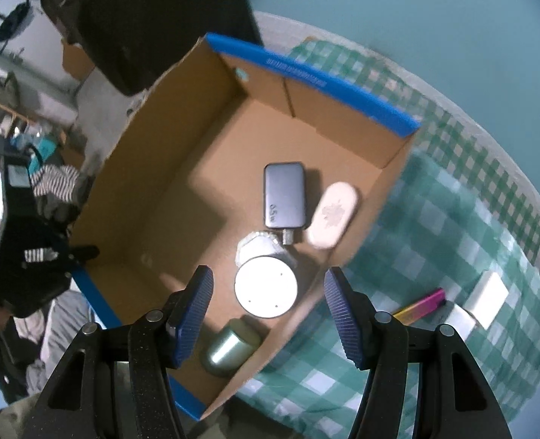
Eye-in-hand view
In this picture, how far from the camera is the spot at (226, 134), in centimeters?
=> 28.0 centimeters
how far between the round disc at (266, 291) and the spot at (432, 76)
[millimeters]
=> 721 millimeters
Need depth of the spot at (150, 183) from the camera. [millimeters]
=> 257 millimeters
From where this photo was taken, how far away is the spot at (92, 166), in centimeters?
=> 127.2 centimeters
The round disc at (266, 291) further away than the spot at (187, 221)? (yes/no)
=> no
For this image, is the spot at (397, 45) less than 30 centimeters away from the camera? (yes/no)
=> no
